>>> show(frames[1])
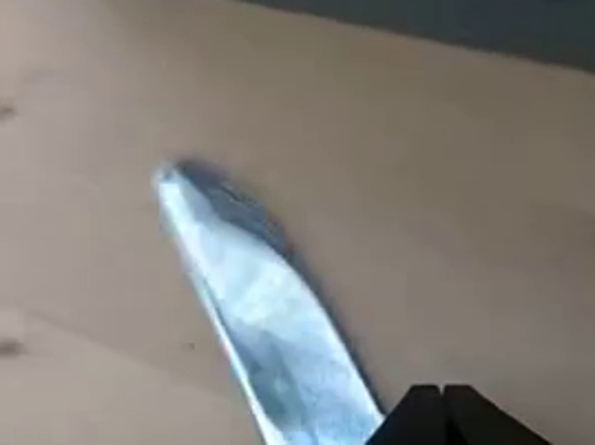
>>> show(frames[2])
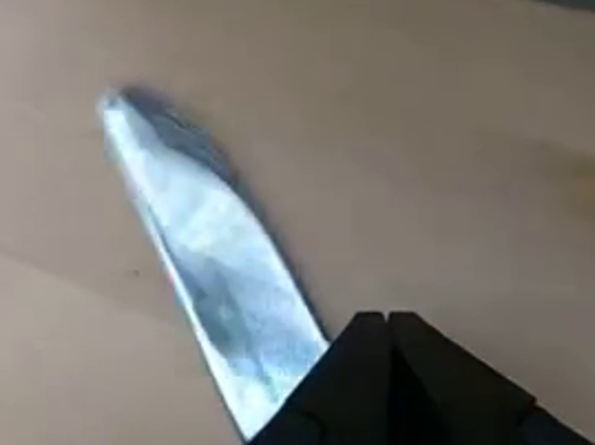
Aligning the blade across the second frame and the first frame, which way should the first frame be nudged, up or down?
Up.
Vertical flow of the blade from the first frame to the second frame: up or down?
Up.
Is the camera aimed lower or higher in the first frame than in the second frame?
Higher.
